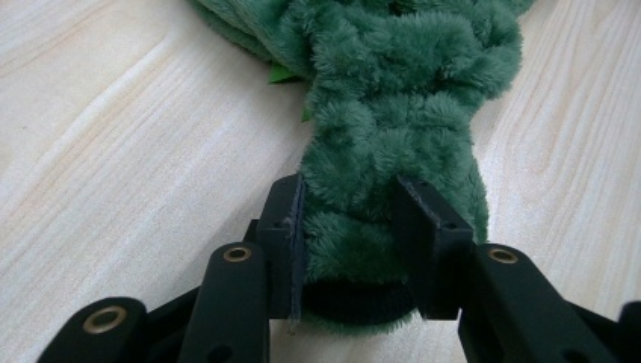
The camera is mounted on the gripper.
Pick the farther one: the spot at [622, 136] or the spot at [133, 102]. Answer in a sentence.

The spot at [622, 136] is more distant.

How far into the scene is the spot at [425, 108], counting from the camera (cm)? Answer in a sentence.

The spot at [425, 108] sits about 9.5cm away.

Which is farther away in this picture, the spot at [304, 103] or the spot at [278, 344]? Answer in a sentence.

I think the spot at [304, 103].

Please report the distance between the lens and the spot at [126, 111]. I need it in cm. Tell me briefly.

Roughly 12.1cm from the viewpoint.

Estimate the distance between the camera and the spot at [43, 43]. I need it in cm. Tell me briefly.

Approximately 12.5cm.

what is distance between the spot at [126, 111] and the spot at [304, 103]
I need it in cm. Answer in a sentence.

They're about 6.7cm apart.

